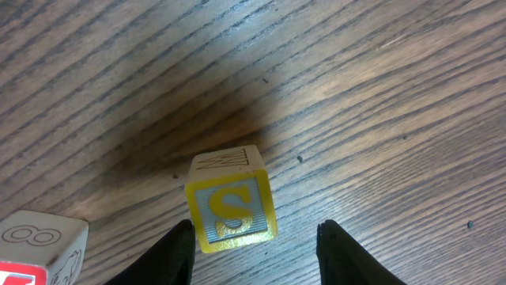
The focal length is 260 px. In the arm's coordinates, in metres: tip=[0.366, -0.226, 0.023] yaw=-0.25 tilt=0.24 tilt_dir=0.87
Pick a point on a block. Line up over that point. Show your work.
Block: at (227, 189)
Spot straight below the gripper: (251, 234)
Error right in the picture ~ -0.008 m
Error up in the picture ~ 0.019 m
Picture right, in the arm's axes = (cos(yaw), sin(yaw)) = (cos(-0.25), sin(-0.25)) = (0.969, -0.247)
Picture up, in the arm's axes = (-sin(yaw), cos(yaw)) = (0.247, 0.969)
Move = error right * picture right + error up * picture up = -0.008 * (0.969, -0.247) + 0.019 * (0.247, 0.969) = (-0.003, 0.020) m
Goal = tip + move = (0.366, -0.226) + (-0.003, 0.020) = (0.363, -0.206) m
Distance to move = sqrt((-0.003)**2 + 0.020**2) = 0.02022 m
Lined up before moving (within 0.02 m)? 0.02022 >= 0.02, so no
